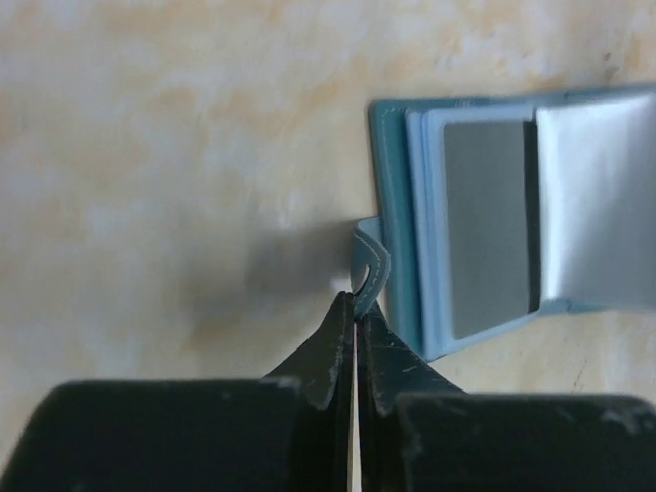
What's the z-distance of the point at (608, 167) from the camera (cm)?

around 19.6 cm

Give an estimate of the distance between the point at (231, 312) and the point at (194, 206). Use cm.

around 3.5 cm

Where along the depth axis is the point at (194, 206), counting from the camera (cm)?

around 13.3 cm

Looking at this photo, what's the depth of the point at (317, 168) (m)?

around 0.150 m

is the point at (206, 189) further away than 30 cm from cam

nope

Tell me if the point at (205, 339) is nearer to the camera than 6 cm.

nope

